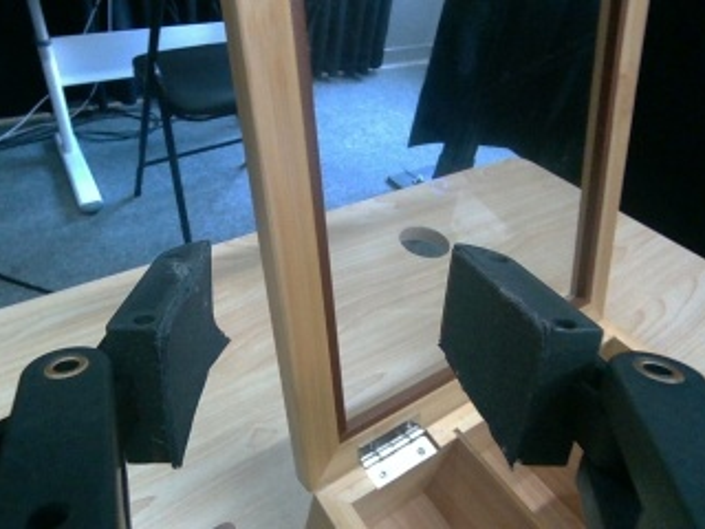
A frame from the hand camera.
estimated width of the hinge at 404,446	0.018 m
